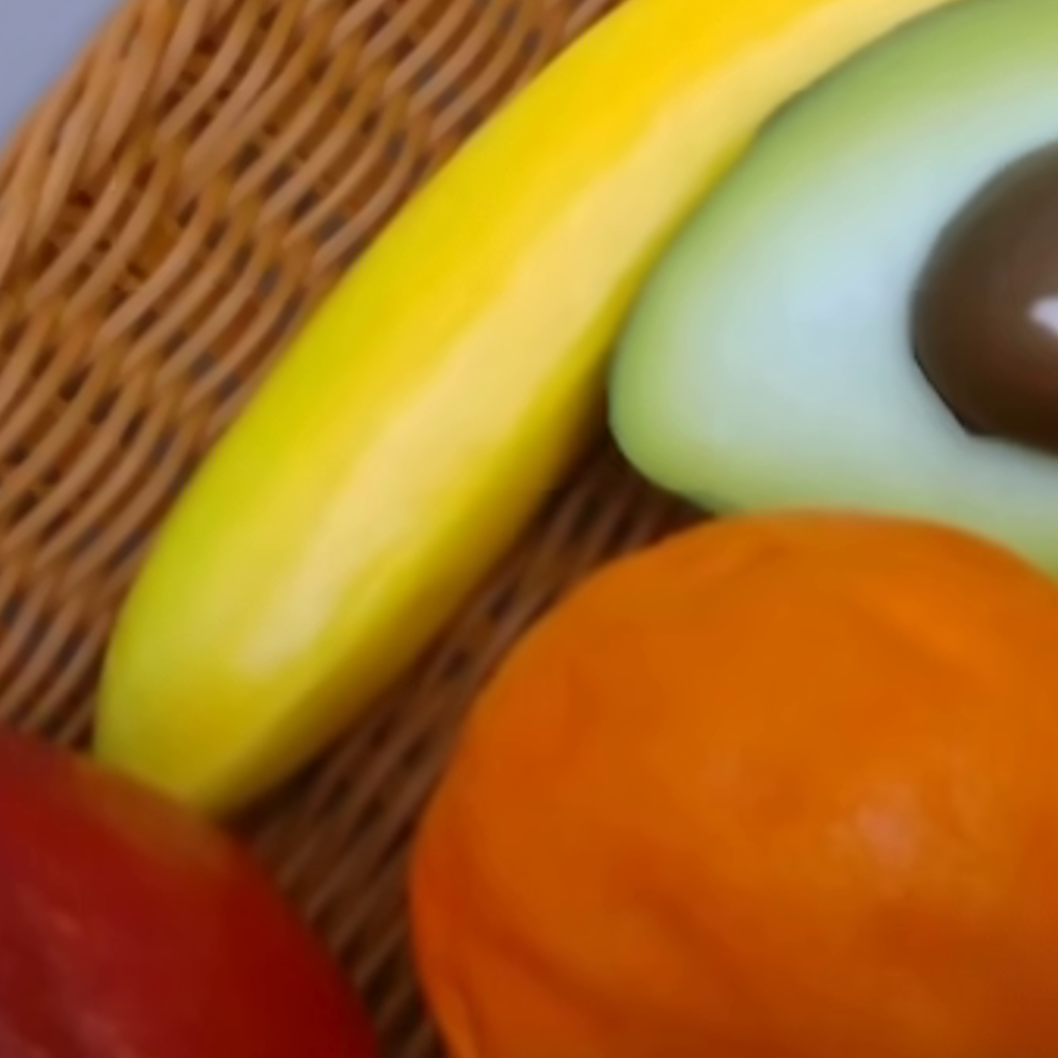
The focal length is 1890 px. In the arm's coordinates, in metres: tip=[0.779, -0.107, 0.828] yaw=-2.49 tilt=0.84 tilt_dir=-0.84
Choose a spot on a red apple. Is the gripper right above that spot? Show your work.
Red apple: at (113, 972)
Spot straight below the gripper: (605, 977)
Error right in the image: about -0.038 m
Error up in the image: about 0.001 m
Image right, in the arm's axes = (cos(yaw), sin(yaw)) = (cos(-2.49), sin(-2.49)) = (-0.795, -0.606)
Image up, in the arm's axes = (-sin(yaw), cos(yaw)) = (0.606, -0.795)
Move = error right * image right + error up * image up = -0.038 * (-0.795, -0.606) + 0.001 * (0.606, -0.795) = (0.031, 0.022) m
Goal = tip + move = (0.779, -0.107) + (0.031, 0.022) = (0.810, -0.085) m
Distance to move = sqrt(0.031^2 + 0.022^2) = 0.038 m
Lined up (within 0.02 m)? 0.038 >= 0.02, so no
